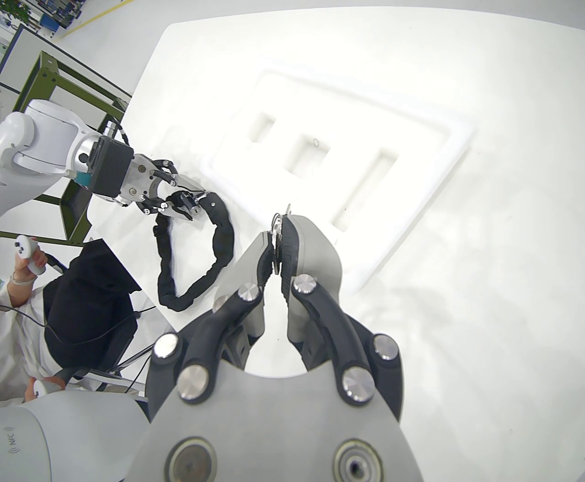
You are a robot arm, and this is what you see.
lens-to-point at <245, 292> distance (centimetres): 8.6
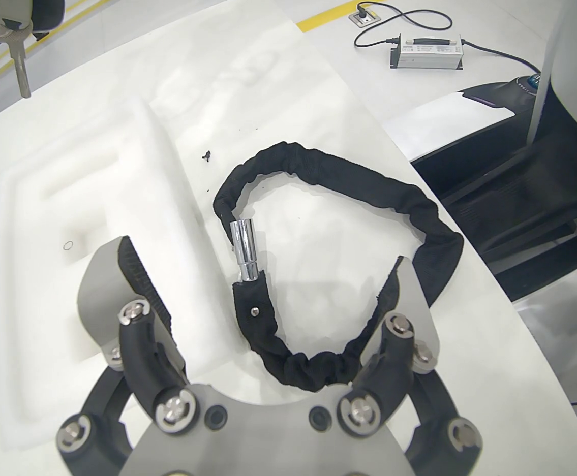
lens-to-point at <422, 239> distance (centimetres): 21.5
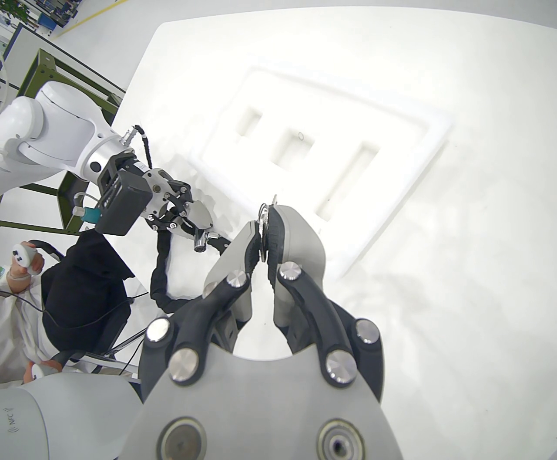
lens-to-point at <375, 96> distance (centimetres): 22.6
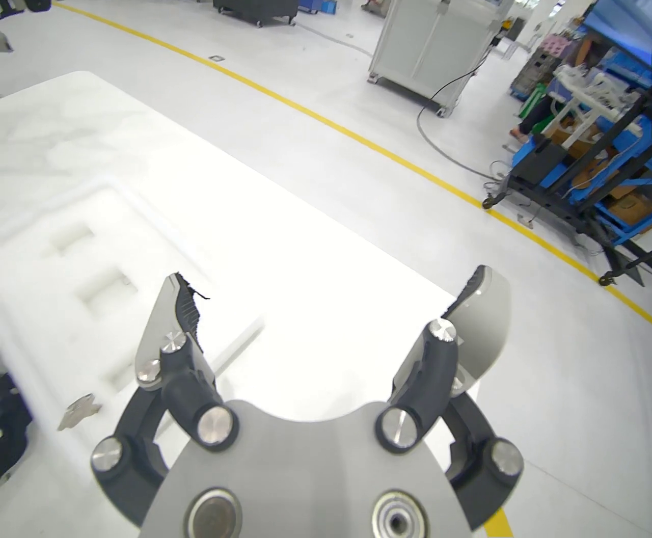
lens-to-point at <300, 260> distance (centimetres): 36.1
